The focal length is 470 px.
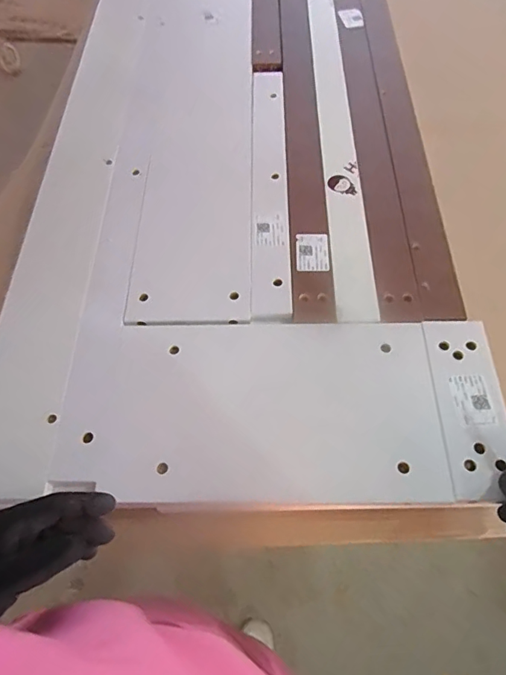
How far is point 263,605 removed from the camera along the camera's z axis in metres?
1.160

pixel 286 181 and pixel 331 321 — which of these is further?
pixel 286 181

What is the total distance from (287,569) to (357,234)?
923 mm

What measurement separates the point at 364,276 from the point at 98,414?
0.347 metres

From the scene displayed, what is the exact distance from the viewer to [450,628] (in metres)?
1.157

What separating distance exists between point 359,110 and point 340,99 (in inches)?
1.47

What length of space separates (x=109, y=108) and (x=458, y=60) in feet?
2.141

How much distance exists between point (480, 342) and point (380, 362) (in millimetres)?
114

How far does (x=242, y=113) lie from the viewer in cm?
73.1

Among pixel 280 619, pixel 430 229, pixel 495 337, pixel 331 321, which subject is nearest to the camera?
pixel 331 321

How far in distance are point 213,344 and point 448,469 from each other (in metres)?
0.280

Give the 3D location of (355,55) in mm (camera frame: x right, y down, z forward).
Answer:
(172, -474, 798)

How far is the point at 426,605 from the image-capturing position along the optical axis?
47.60 inches

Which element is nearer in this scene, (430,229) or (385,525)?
(385,525)

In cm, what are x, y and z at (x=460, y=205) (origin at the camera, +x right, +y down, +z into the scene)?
(32.1, -20.2, 72.9)

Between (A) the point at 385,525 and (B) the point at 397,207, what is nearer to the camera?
(A) the point at 385,525

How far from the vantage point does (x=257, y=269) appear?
58.7cm

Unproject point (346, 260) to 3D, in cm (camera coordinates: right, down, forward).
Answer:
(11.7, -9.5, 58.7)

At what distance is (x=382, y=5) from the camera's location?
2.874 feet

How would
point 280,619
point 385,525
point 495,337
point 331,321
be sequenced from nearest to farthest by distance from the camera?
point 385,525
point 331,321
point 495,337
point 280,619

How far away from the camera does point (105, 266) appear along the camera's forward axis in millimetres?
592

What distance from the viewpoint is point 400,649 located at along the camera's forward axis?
119.7cm

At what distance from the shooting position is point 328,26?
83.9cm
